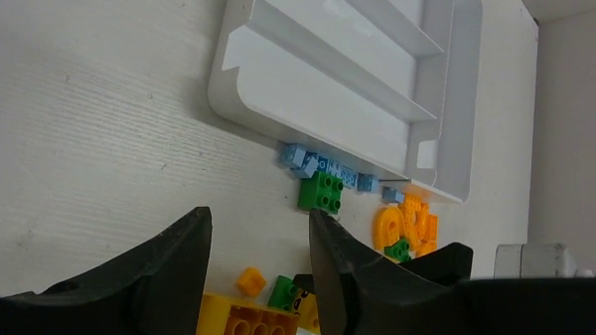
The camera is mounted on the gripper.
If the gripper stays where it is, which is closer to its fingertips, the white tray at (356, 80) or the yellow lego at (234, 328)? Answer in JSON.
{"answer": "yellow lego"}
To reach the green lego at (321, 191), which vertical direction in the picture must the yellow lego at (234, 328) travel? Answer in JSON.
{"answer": "up"}
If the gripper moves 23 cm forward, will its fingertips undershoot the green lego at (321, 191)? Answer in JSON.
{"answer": false}
